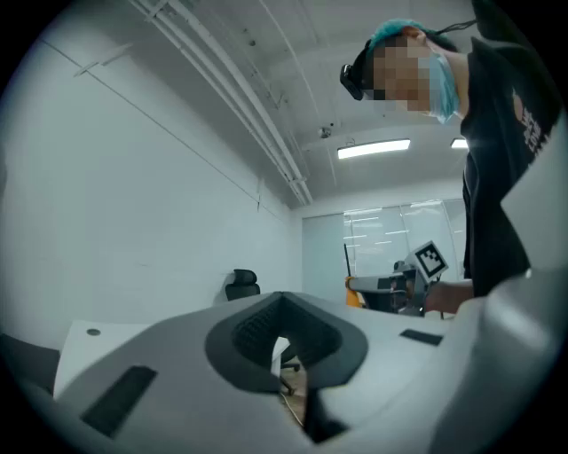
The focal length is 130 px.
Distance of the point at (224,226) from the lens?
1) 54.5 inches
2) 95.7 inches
1)
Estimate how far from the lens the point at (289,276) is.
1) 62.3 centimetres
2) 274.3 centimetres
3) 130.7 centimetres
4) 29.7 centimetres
2)
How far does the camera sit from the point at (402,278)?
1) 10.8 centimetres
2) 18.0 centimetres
2)
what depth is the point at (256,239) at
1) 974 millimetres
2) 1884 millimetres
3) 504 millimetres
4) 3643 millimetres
2)
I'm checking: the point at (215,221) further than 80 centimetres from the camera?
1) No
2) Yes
2)
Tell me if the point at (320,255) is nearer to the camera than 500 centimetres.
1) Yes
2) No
1)
